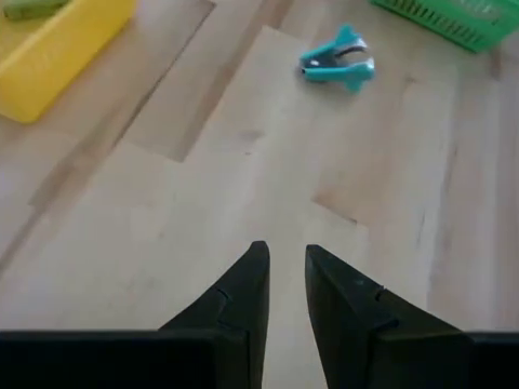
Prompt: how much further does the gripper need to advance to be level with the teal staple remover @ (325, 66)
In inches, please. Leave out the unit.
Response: 8.1

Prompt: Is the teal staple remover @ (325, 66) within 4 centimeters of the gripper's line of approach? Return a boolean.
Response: false

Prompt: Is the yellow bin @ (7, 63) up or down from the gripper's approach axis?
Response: up

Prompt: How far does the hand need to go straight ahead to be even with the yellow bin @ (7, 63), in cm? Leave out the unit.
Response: 8.9

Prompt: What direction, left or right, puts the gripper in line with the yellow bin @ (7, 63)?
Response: left

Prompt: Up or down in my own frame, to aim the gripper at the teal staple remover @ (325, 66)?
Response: up

